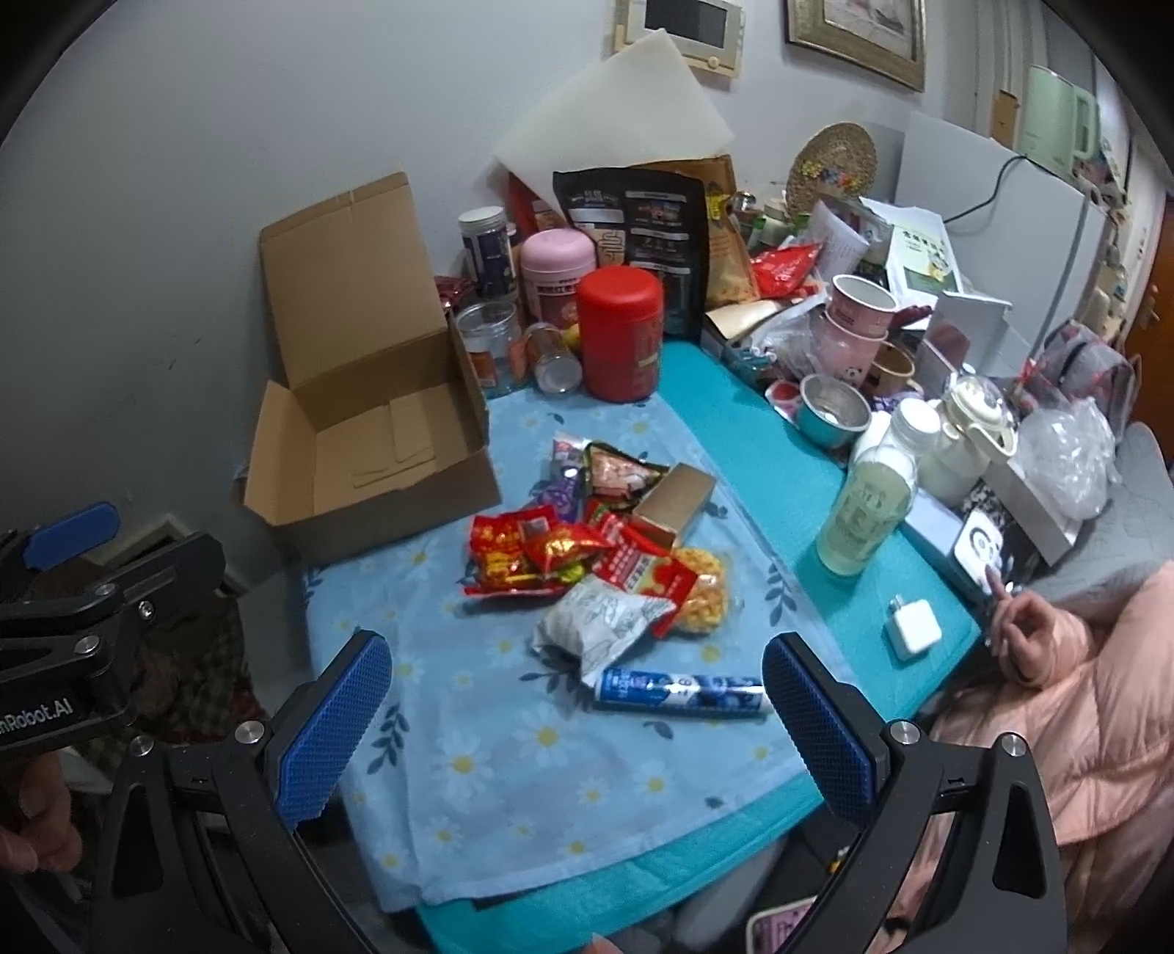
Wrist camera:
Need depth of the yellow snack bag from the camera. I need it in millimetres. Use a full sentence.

The camera sees the yellow snack bag at a depth of 367 mm.

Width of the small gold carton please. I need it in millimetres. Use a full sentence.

To grasp the small gold carton, the gripper must open about 48 mm.

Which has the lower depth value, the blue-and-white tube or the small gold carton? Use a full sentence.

Of the blue-and-white tube and the small gold carton, nearest the camera position is the blue-and-white tube.

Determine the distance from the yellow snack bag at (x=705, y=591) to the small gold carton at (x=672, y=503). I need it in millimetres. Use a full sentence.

The small gold carton lies at a distance from the yellow snack bag of about 84 mm.

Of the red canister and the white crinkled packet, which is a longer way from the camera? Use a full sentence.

As for the red canister and the white crinkled packet, the farther away is the red canister.

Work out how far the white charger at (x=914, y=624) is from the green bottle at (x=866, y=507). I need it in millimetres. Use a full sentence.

The vector from the white charger to the green bottle has a length of 131 mm.

